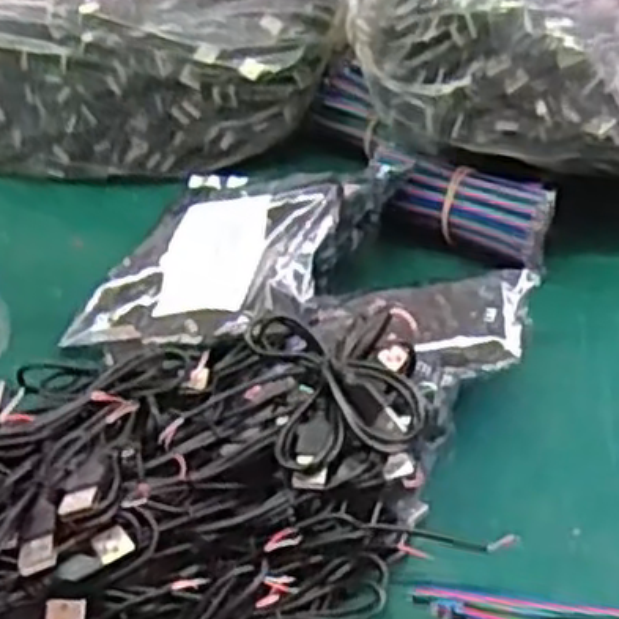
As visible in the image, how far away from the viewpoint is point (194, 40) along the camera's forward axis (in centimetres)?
59.1

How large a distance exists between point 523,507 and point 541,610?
0.051m

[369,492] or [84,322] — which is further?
[84,322]

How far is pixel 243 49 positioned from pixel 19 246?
166mm

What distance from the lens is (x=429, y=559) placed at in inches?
15.63

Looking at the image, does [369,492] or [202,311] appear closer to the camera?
[369,492]

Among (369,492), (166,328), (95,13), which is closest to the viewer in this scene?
(369,492)

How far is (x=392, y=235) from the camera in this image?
569 mm

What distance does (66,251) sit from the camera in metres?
0.590

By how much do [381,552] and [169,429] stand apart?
0.096 metres

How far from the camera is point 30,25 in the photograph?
2.029 feet

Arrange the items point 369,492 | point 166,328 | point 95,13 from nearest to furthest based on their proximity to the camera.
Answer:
point 369,492 → point 166,328 → point 95,13

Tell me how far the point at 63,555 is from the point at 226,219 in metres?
0.221

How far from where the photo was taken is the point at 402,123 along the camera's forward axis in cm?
53.9

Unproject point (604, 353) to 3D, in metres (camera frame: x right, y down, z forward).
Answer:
(0.133, 0.020, 0.472)

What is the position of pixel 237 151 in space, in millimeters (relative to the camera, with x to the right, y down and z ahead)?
(-42, -92, 634)

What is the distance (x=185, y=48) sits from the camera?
0.592m

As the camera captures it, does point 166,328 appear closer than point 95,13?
Yes

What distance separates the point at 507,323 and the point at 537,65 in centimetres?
12.4

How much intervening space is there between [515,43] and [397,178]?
88 mm

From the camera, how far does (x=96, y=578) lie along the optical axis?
36.4 centimetres

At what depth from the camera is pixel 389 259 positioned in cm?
55.3

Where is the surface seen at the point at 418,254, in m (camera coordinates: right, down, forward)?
(0.057, -0.029, 0.558)
